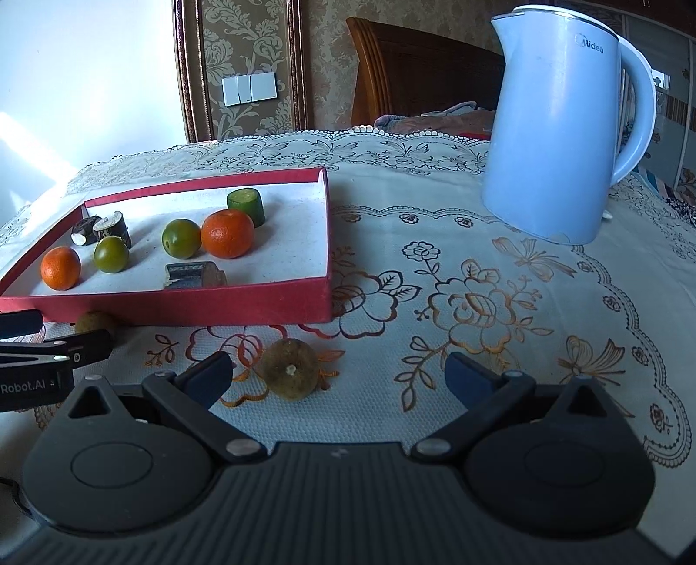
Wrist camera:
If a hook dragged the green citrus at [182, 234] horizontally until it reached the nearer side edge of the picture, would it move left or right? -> left
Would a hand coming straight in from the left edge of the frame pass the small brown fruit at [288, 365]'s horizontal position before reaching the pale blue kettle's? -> yes
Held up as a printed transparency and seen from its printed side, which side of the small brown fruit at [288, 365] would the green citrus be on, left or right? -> left
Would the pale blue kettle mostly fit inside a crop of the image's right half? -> yes
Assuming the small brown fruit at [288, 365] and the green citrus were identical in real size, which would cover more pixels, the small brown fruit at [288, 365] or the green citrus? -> the small brown fruit
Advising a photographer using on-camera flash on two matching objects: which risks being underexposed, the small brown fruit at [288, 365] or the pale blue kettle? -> the pale blue kettle
